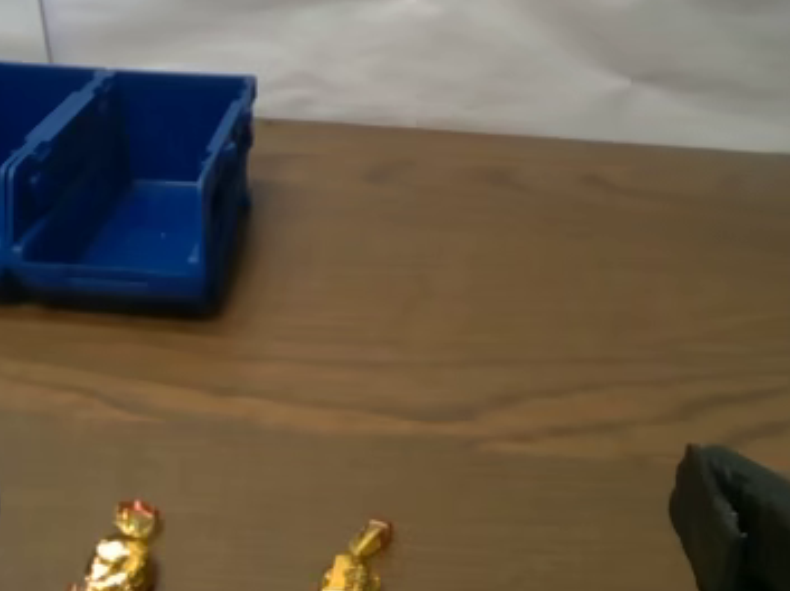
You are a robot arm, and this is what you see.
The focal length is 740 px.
Query: Is it an upward or downward move in the gripper's image to point at the gold candies located at x=124, y=563?
Result: The gripper should go down.
Query: Need the left-right offset of the gold candies located at x=124, y=563 wrt the fingertips.
Result: Close to 7.9 centimeters left.
Query: How far ahead, along the approach direction, is the gold candies located at x=124, y=563 from the gripper fingers?
Result: About 9.5 centimeters.
